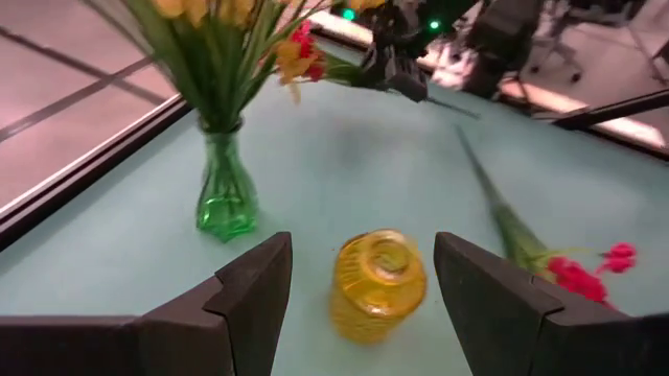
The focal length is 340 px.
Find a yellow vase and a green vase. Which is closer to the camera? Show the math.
Yellow vase: pixel (379, 285), depth ≈ 23.0 cm
Green vase: pixel (228, 197), depth ≈ 31.5 cm
Compare the depths: 23.0 < 31.5
Answer: yellow vase
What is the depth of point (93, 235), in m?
0.316
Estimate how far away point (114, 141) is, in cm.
37.9
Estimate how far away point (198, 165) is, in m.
0.394
